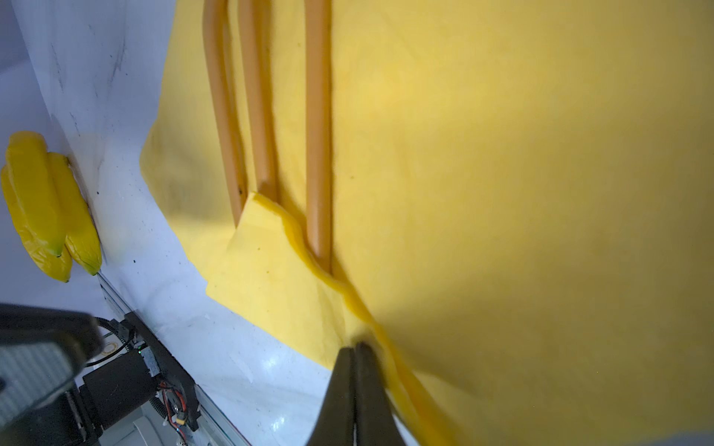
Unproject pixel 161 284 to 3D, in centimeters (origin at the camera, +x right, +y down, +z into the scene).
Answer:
(-18.3, 6.2, 24.1)

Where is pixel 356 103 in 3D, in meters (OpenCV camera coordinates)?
(0.001, -0.029, 0.070)

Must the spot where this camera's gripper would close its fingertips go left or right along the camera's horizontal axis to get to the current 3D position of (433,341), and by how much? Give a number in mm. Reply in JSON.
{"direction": "right", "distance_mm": 25}

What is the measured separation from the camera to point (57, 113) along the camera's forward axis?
33.8 cm

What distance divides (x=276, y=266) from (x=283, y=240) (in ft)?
0.045

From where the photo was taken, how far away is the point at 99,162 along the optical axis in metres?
0.269

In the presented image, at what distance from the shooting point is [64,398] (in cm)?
24.2

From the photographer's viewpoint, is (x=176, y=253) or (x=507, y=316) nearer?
(x=507, y=316)

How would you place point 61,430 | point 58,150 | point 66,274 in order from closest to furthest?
point 61,430 → point 66,274 → point 58,150

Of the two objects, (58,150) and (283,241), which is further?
(58,150)

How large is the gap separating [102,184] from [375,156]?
1.188ft

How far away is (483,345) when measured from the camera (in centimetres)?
6.6

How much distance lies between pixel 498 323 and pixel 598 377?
20 mm

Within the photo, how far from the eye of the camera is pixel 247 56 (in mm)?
85

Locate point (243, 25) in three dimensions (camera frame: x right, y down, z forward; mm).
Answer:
(-36, -58, 82)

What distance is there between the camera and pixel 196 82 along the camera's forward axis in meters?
0.111

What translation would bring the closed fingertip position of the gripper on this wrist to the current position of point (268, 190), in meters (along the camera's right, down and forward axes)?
(-0.031, -0.059, 0.002)

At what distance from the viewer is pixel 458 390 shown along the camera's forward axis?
74 mm

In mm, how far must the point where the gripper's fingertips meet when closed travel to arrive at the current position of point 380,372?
16

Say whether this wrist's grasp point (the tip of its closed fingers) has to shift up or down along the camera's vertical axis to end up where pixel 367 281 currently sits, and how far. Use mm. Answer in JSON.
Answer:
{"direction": "up", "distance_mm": 30}

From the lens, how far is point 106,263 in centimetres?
40.0

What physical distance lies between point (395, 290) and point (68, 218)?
1.580ft

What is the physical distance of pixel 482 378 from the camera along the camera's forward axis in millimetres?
69

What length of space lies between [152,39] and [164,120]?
3.9 cm

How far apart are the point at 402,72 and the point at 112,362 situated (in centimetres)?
41.3

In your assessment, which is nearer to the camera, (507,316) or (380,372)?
(507,316)

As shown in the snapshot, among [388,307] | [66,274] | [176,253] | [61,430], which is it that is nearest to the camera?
[388,307]
